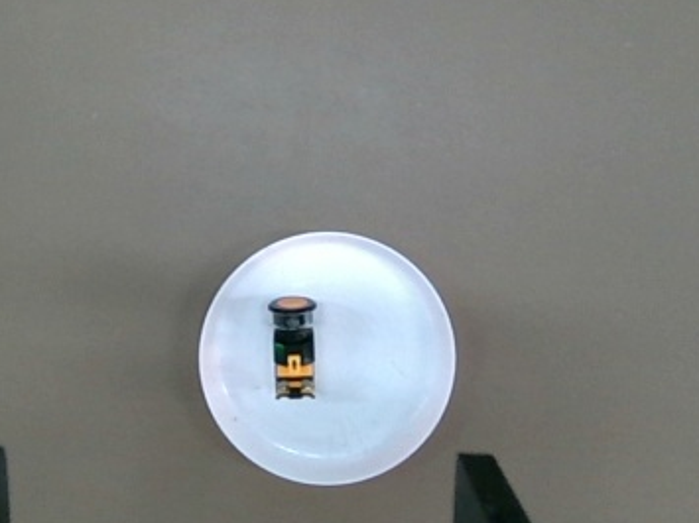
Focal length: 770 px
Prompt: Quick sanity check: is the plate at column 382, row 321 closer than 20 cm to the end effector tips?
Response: No

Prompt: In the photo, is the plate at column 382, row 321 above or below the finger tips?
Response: Above

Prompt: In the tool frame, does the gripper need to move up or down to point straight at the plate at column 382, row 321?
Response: Down

